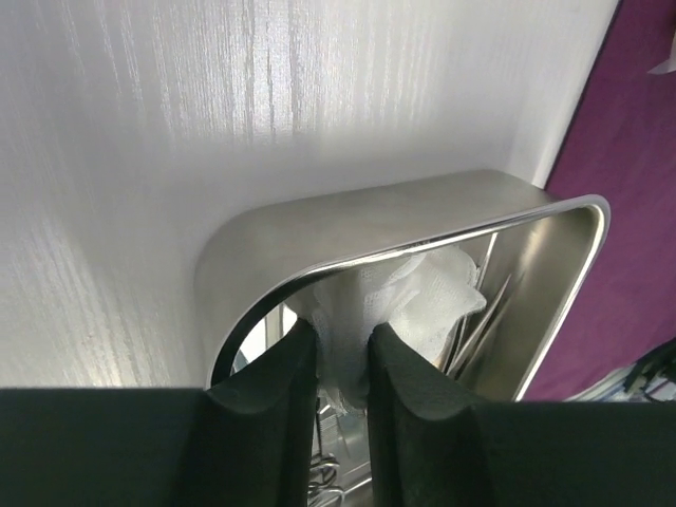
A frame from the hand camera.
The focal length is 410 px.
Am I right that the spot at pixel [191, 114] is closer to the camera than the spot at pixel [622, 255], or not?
yes
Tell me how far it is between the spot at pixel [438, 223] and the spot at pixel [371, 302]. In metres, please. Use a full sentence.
The direct distance between the spot at pixel [438, 223] and the spot at pixel [371, 302] works out to 0.029 metres.
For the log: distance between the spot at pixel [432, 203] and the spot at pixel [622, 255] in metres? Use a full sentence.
The 3D distance between the spot at pixel [432, 203] and the spot at pixel [622, 255] comes to 0.243 metres.
